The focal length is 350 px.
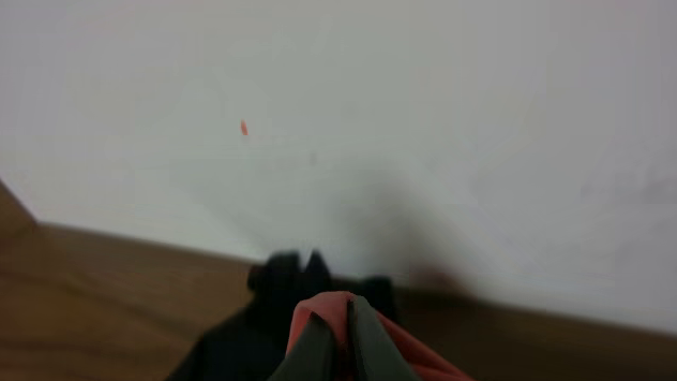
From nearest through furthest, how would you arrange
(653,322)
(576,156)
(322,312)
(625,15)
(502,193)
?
(322,312) < (625,15) < (576,156) < (502,193) < (653,322)

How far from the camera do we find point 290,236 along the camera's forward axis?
0.342 m

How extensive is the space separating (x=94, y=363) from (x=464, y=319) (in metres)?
0.333

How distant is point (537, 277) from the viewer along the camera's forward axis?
11.35 inches

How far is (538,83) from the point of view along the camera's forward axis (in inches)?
7.68

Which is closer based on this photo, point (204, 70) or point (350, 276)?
point (204, 70)

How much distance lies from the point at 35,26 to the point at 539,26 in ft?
1.143

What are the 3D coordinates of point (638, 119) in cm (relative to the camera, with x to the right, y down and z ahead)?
(17.0, -4.0, 19.2)

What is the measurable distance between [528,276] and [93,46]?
15.41 inches

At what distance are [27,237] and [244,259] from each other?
0.966 ft

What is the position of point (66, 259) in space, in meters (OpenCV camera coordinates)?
(-0.317, 0.080, 0.406)

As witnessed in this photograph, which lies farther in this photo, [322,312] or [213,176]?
[213,176]

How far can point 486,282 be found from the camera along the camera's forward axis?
0.309m

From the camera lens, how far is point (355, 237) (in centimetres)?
31.8

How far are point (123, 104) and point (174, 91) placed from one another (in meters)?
0.057

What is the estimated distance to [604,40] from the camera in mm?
174

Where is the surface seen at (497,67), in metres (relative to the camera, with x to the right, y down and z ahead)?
(0.091, -0.070, 0.196)

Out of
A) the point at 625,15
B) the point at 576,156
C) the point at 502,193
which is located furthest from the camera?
the point at 502,193

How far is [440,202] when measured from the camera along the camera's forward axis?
0.874ft

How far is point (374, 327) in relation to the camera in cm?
7.2

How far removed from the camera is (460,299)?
0.331m

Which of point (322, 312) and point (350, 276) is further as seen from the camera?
point (350, 276)

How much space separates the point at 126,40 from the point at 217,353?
255mm
